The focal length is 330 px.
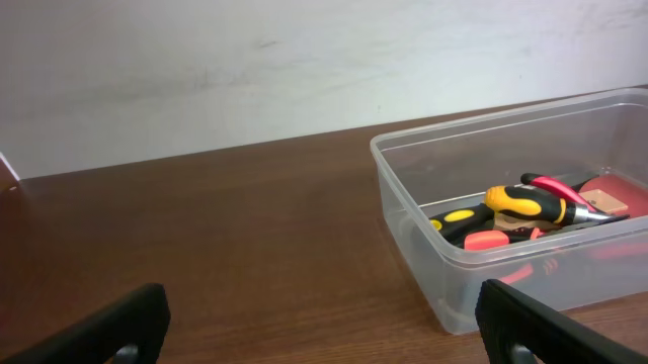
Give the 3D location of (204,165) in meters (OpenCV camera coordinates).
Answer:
(-0.215, -0.031, 0.585)

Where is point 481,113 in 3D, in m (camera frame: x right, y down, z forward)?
(0.292, -0.129, 0.611)

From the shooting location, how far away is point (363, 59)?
0.566 metres

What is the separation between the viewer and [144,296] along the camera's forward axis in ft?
0.276

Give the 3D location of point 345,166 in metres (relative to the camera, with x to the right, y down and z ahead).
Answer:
(0.032, -0.026, 0.510)

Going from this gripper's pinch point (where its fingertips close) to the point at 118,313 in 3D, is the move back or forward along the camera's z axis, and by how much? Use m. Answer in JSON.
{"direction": "back", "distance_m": 0.021}

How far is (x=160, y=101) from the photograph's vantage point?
22.98 inches

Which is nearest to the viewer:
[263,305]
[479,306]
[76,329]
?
[76,329]

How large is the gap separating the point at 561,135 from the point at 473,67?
0.861ft

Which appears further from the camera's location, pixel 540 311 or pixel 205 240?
pixel 205 240

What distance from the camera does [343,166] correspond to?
0.511m

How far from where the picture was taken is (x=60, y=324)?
0.319 meters

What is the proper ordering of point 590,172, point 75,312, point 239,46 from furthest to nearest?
point 239,46 → point 590,172 → point 75,312

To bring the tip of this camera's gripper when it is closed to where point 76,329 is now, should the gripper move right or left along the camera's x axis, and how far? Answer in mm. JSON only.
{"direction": "left", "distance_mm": 49}

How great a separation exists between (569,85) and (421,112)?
0.923ft

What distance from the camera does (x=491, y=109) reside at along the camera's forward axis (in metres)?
0.617

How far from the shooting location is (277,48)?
548 millimetres

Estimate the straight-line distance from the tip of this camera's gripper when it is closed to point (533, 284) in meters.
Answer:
0.191

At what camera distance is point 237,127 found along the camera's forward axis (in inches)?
24.38

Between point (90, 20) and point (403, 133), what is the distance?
0.522 meters

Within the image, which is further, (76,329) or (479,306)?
(479,306)

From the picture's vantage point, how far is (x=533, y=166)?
38.7cm

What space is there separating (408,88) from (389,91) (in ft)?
0.117

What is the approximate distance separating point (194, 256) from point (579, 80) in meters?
0.723

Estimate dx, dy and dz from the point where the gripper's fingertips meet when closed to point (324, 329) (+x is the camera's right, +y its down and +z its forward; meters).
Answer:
(0.001, 0.089, 0.181)

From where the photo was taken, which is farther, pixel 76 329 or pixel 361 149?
pixel 361 149

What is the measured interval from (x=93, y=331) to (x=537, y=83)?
73.2 cm
